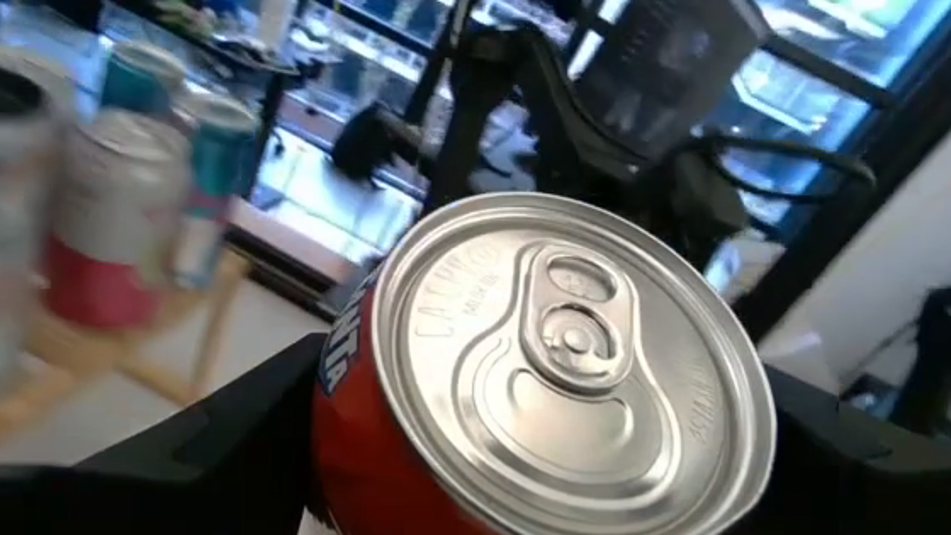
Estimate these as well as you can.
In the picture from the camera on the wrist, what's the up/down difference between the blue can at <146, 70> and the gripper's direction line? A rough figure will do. 5 cm up
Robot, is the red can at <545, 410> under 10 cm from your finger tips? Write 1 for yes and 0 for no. 1
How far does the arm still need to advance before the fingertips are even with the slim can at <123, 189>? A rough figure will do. ~18 cm
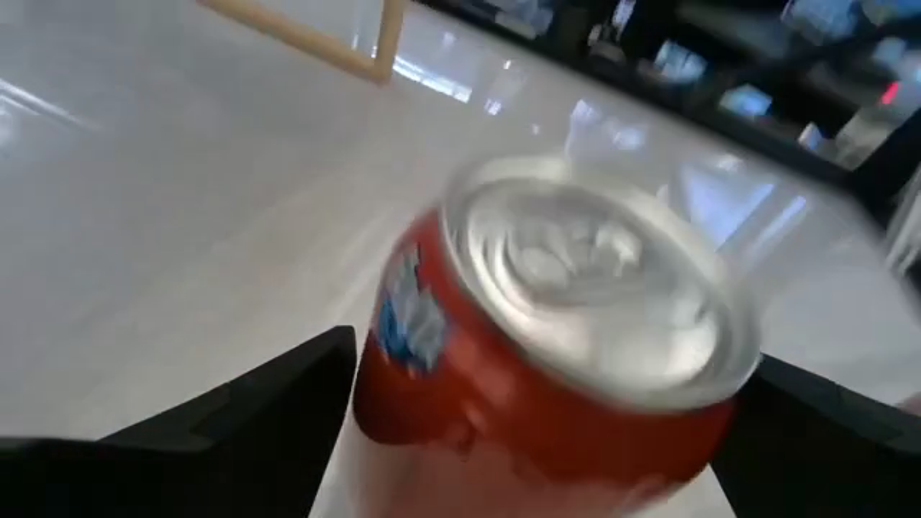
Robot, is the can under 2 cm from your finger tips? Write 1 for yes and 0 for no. 0
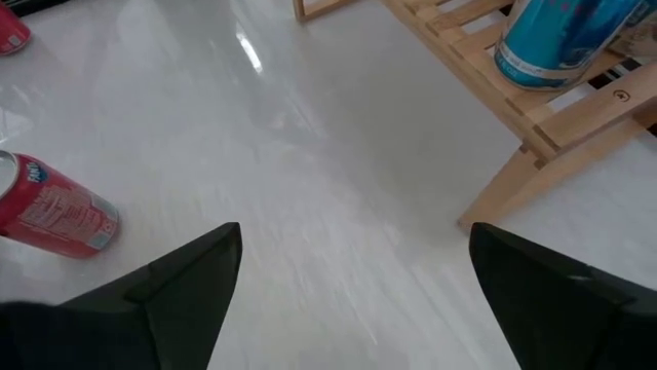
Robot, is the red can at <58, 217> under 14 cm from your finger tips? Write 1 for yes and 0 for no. 0
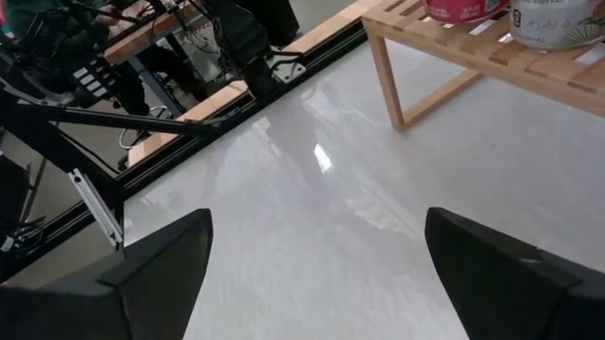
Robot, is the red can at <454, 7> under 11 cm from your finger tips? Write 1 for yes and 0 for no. 0
